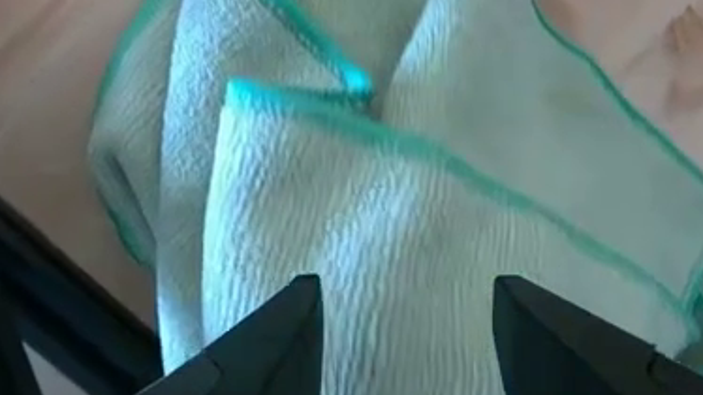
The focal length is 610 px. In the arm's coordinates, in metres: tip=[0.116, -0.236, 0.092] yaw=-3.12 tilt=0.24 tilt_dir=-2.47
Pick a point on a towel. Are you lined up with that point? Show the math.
Towel: at (410, 179)
Where the gripper would land: (364, 238)
Offset right in the picture ~ 0.014 m
Offset up in the picture ~ 0.013 m
Picture right, in the arm's axes = (cos(yaw), sin(yaw)) = (cos(-3.12), sin(-3.12)) = (-1.000, -0.022)
Picture up, in the arm's axes = (-sin(yaw), cos(yaw)) = (0.022, -1.000)
Move = offset right * picture right + offset up * picture up = 0.014 * (-1.000, -0.022) + 0.013 * (0.022, -1.000) = (-0.014, -0.013) m
New position = tip + move = (0.116, -0.236) + (-0.014, -0.013) = (0.102, -0.249) m
Distance to move = sqrt((-0.014)**2 + (-0.013)**2) = 0.019 m
Lined up (within 0.02 m)? 0.019 < 0.02, so yes
